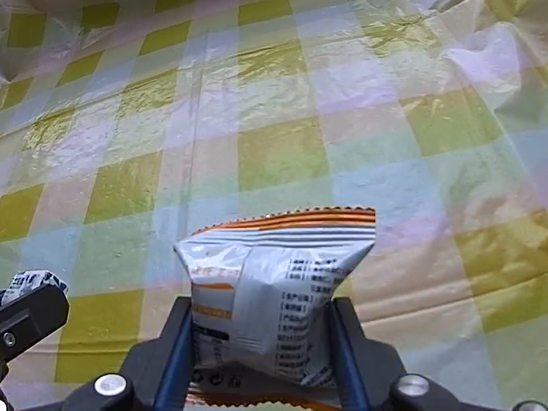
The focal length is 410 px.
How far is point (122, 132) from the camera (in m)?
0.322
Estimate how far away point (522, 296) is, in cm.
16.4
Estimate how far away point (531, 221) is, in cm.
18.4
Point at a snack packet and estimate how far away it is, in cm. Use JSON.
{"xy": [263, 277], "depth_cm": 10.1}
